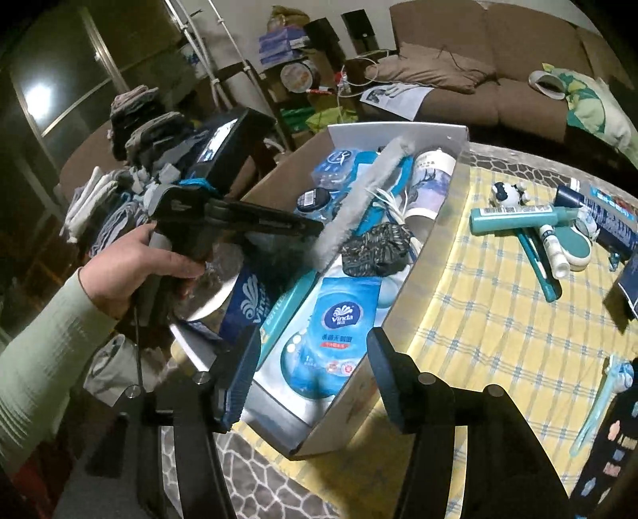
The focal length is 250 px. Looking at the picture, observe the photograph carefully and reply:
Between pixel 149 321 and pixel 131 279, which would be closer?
pixel 131 279

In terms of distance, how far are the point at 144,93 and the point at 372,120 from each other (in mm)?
1035

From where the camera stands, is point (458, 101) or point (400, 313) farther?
point (458, 101)

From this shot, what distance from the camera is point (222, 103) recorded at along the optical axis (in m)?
0.859

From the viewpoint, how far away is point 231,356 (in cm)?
9.2

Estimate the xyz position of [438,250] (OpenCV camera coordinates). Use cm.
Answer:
(11.3, -1.3, 20.2)

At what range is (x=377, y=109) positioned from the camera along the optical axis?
88.7cm

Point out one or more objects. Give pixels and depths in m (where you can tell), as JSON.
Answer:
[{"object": "teal tube", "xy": [514, 218], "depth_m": 0.227}, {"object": "sofa", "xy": [499, 80]}, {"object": "cow figurine", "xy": [509, 194], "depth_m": 0.248}, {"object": "Vinda wipes pack", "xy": [339, 331], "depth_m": 0.225}, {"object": "box", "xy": [431, 256]}, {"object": "yellow plaid tablecloth", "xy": [499, 319], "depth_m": 0.199}]

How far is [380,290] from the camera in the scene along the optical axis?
0.783 feet

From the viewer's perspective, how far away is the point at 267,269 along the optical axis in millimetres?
276

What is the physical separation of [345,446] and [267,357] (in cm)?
12.1

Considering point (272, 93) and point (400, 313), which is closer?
point (400, 313)

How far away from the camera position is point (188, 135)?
0.794 m

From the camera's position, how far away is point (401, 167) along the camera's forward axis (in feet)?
1.040

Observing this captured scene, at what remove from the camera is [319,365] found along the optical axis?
211mm

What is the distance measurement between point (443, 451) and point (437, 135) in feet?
1.200

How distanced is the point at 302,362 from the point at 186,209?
166 millimetres

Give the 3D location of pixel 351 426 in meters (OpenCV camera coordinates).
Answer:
(0.031, 0.131, 0.165)
